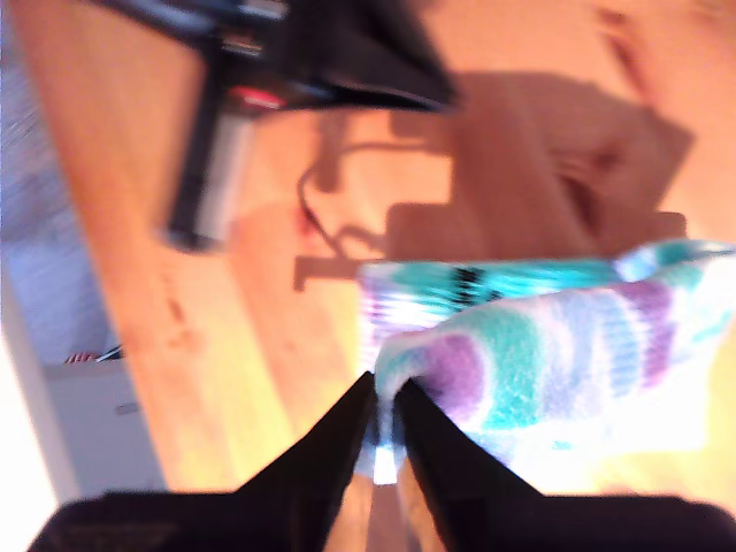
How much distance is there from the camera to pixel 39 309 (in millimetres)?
1394

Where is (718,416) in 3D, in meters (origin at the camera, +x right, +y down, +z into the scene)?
(0.159, 0.065, 0.243)

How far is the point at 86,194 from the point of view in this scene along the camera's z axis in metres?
0.339

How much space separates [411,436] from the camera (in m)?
0.097

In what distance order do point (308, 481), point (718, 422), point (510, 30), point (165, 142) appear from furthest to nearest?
point (165, 142) > point (510, 30) > point (718, 422) > point (308, 481)

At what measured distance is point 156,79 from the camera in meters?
0.328

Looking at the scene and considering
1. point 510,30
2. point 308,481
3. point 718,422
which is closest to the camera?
point 308,481

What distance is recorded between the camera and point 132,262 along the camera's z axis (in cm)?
32.9

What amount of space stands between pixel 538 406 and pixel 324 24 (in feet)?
0.380

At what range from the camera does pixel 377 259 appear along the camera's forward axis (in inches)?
11.37

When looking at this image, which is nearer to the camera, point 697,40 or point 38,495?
point 697,40

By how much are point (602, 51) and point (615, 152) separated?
0.169 feet

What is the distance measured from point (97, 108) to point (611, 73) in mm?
306

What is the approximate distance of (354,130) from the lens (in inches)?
11.58

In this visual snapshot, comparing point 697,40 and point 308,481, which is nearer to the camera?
point 308,481

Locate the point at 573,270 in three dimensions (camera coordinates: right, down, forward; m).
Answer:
(0.097, -0.003, 0.256)

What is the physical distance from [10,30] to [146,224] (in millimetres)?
179

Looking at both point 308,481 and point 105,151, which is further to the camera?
point 105,151

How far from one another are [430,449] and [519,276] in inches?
7.16

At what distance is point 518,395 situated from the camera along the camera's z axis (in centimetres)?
12.2

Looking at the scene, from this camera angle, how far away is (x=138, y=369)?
0.325 metres

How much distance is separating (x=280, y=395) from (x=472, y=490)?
23.6 cm

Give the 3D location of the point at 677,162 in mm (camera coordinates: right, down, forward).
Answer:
(144, -54, 251)
